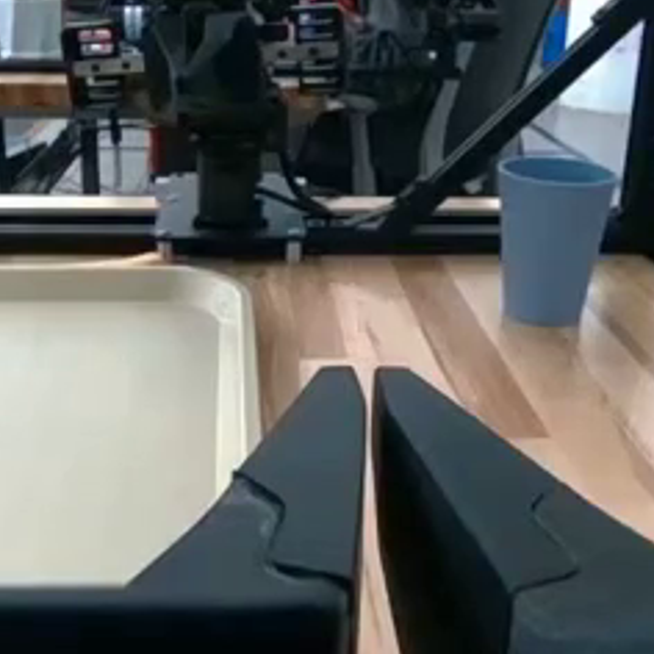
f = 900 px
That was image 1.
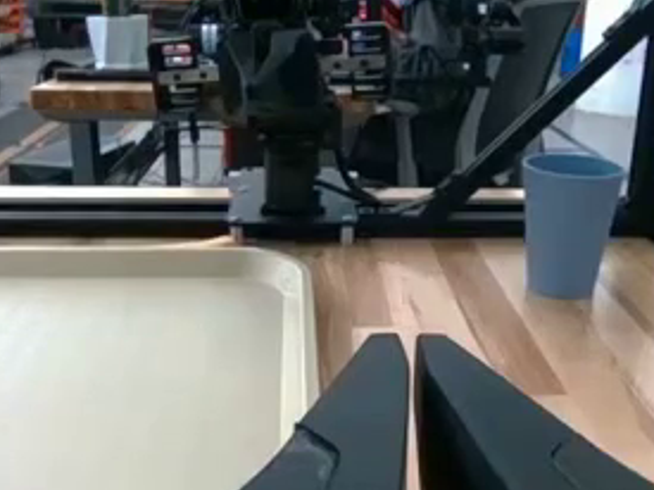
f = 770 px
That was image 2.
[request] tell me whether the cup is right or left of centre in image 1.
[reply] Right
